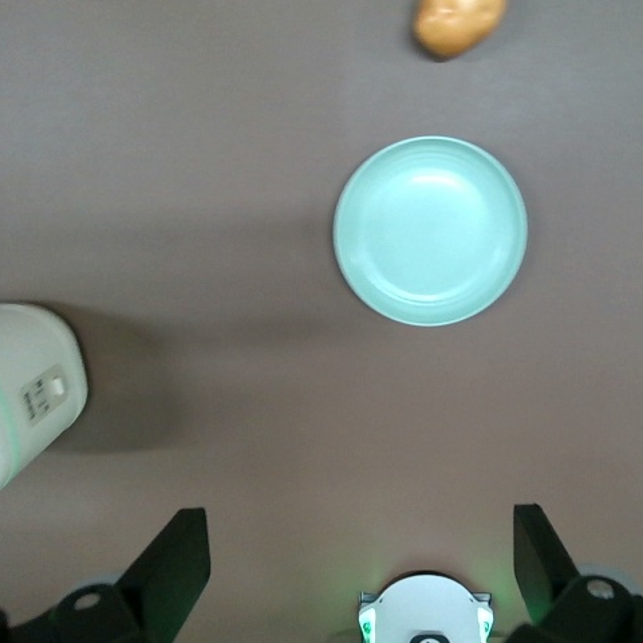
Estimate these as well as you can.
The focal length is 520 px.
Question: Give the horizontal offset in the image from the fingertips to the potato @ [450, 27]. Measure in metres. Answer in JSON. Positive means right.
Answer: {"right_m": 0.055}

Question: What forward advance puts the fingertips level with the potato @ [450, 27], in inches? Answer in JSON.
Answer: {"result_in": 13.5}

